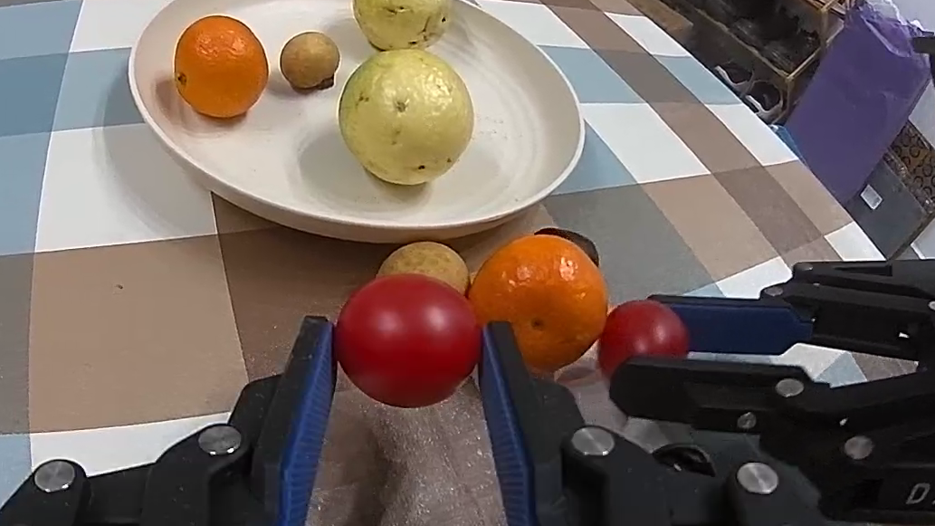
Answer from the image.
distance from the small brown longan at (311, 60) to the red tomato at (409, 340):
7.2 inches.
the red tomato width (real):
1.1 inches.
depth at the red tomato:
3.8 inches.
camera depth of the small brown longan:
9.9 inches.
